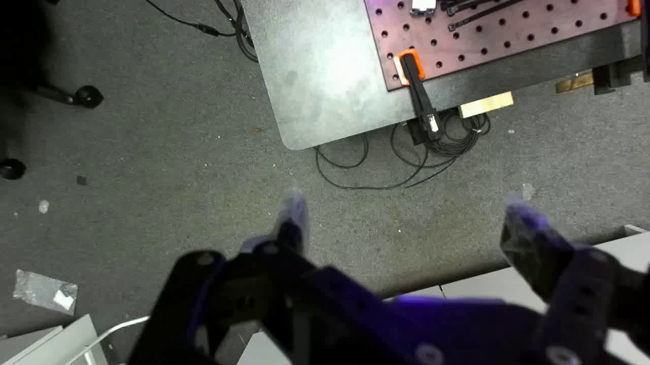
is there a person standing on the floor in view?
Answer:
no, nobody's there
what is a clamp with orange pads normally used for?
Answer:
it's used to hold things firmly in place.
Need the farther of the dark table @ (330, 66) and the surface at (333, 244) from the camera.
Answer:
the surface at (333, 244)
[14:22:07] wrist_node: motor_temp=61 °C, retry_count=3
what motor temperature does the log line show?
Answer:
61 °C
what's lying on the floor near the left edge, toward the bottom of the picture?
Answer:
a clear plastic bag
